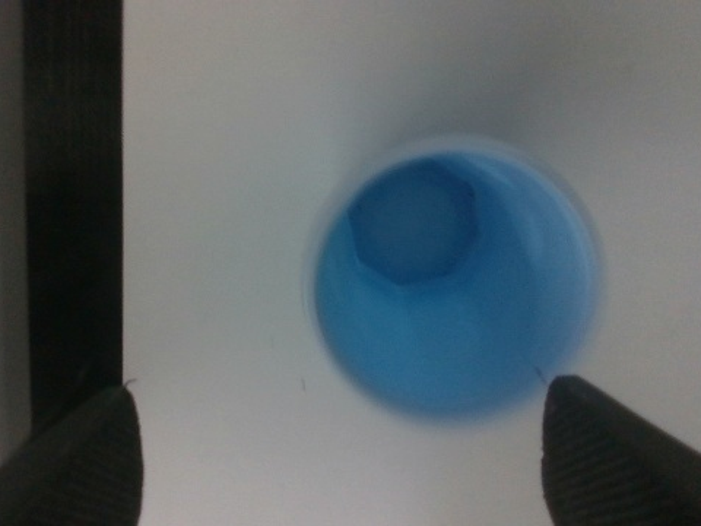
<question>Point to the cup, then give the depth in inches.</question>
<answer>(457, 278), 9.0 inches</answer>
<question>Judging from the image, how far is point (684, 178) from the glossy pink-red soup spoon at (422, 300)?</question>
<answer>I can't find the glossy pink-red soup spoon in this picture.</answer>
